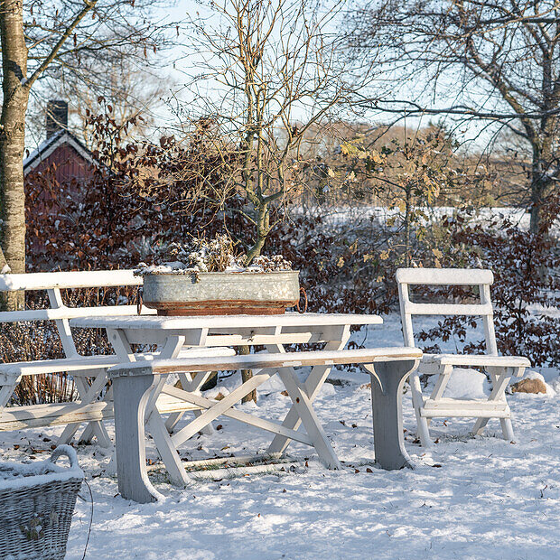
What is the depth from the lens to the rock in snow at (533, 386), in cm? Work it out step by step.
Opposite edges: (510, 389), (554, 392)
True size across the line of sight: about 36.1 cm
Apparent size = sqrt((554 - 510)^2 + (392 - 389)^2) = 44 px
Focal length: about 860 px
Distance from the camera = focal length * true size / apparent size = 860 * 36.1 / 44 = 705.6 cm
